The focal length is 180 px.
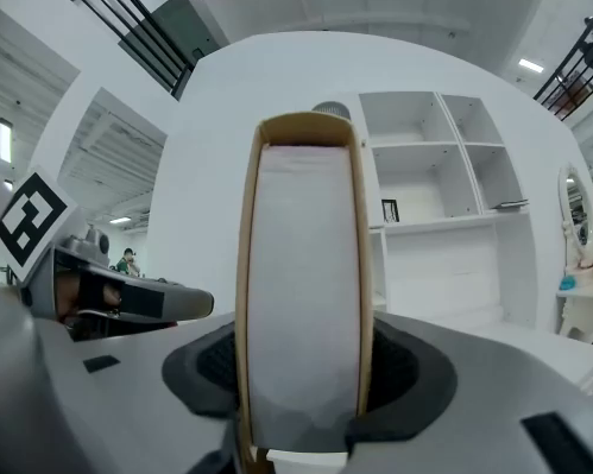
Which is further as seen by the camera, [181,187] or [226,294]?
[181,187]

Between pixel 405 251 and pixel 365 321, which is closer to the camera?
pixel 365 321

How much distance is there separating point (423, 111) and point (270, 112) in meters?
0.97

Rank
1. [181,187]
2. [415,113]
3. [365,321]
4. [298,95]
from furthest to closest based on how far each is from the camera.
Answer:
[181,187] > [298,95] > [415,113] > [365,321]

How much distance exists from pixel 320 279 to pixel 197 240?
1.18 meters

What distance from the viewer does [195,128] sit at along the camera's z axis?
1.27 m

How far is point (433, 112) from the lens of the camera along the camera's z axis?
2.044 feet

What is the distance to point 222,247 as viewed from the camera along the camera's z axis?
1010 mm

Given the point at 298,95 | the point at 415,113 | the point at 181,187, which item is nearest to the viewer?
the point at 415,113

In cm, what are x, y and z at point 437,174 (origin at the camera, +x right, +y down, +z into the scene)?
(71.8, -31.2, 72.3)

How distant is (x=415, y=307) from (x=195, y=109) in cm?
221.0

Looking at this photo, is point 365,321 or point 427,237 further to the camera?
point 427,237

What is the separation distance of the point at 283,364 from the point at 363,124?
0.80 meters

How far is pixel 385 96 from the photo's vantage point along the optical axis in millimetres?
648

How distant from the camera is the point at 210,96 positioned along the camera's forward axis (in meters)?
1.31

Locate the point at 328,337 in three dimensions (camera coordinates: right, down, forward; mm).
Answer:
(13, 43, 71)

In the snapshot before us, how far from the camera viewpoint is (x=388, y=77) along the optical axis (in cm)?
88.8

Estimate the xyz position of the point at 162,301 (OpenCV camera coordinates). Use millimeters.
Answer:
(-96, 47, 111)

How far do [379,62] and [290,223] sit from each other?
1.69 metres

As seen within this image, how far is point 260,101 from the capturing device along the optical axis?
1119 mm

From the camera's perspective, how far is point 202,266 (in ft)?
3.38

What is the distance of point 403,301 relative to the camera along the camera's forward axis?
735mm

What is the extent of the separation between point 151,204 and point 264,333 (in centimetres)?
171.7
